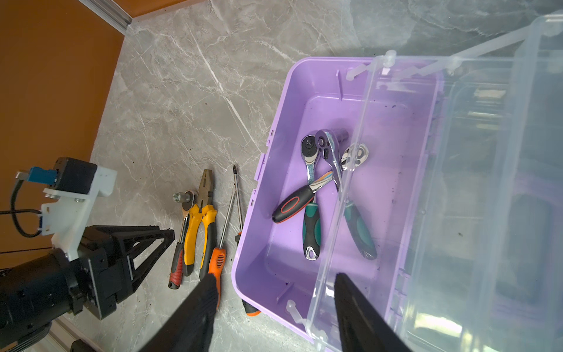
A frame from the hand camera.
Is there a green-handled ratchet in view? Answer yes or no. Yes.
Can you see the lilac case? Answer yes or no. Yes.
